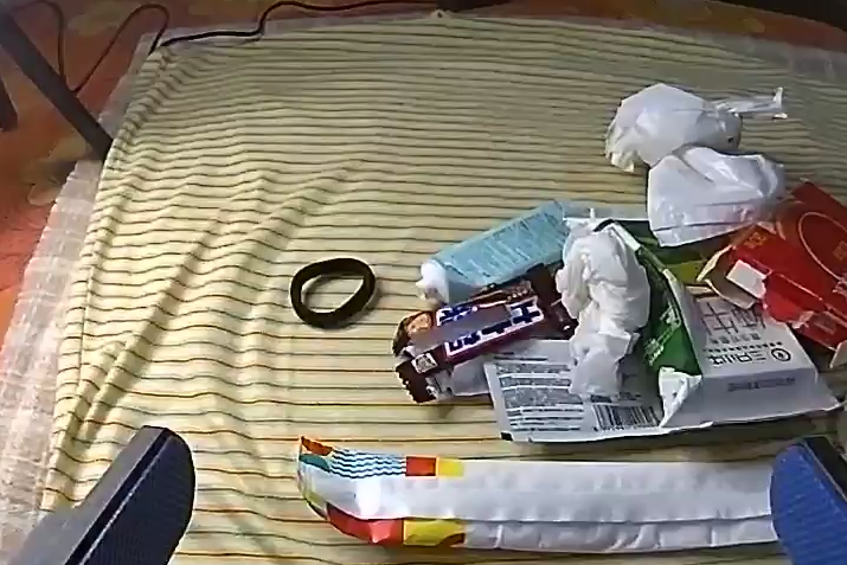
Centring the white tissue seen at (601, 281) horizontally in the photo means moving it to the left.
If the striped yellow cloth seen at (377, 141) were picked up and set down at the dark bar wrapper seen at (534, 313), it would have traveled across the image to the right.
In this shot, the vertical image direction of the striped yellow cloth seen at (377, 141) with respect to the white tissue is up.
The answer for where the striped yellow cloth seen at (377, 141) is vertically in the image relative to the dark bar wrapper is up.
